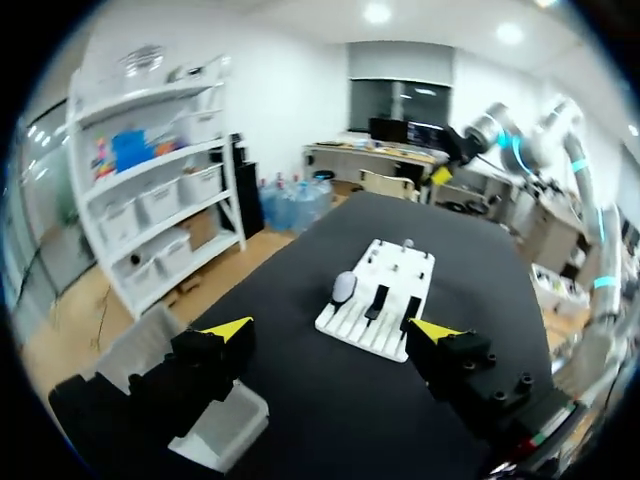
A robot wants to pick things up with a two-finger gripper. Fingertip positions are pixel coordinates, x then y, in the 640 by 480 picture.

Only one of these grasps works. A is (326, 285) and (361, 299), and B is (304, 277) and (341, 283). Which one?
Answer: A

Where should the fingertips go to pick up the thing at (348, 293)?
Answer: [[331, 287], [355, 297]]

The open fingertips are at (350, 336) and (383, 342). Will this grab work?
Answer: No

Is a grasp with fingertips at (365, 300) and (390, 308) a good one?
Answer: Yes

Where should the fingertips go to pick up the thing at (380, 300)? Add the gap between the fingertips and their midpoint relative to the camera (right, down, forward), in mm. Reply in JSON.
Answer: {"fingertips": [[363, 306], [386, 314]], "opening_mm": 42, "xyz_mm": [76, 110, 333]}

